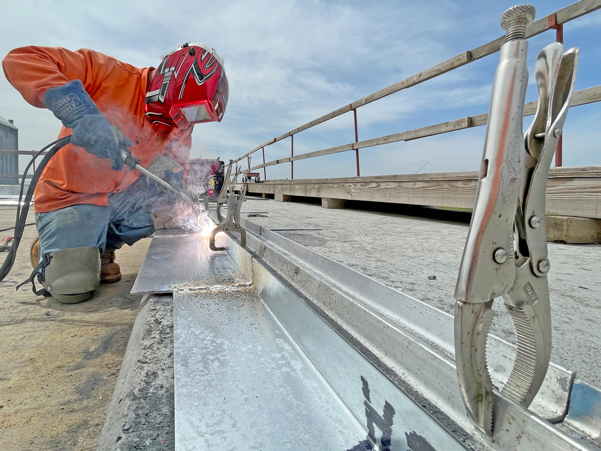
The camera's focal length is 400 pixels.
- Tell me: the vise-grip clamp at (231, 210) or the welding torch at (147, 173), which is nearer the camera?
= vise-grip clamp
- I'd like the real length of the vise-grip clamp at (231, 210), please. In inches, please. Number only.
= 8.8
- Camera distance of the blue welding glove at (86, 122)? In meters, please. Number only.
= 1.120
